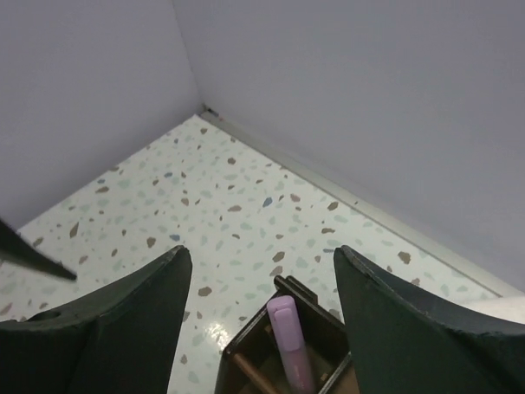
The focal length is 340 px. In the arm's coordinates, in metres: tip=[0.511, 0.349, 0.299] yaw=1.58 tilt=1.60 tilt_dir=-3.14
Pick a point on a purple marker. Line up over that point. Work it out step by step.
Purple marker: pixel (281, 307)
Spot straight below the gripper: (295, 380)
Gap right in the image ≈ -0.005 m
Gap up in the image ≈ 0.041 m
Image right, in the arm's axes = (cos(yaw), sin(yaw)) = (cos(1.58), sin(1.58)) = (-0.009, 1.000)
Image up, in the arm's axes = (-sin(yaw), cos(yaw)) = (-1.000, -0.009)
Move = gap right * image right + gap up * image up = -0.005 * (-0.009, 1.000) + 0.041 * (-1.000, -0.009) = (-0.041, -0.005) m
New position = tip + move = (0.511, 0.349) + (-0.041, -0.005) = (0.470, 0.344) m
Length of the move = sqrt((-0.041)^2 + (-0.005)^2) = 0.041 m
Lined up already (within 0.02 m)? 0.041 >= 0.02, so no
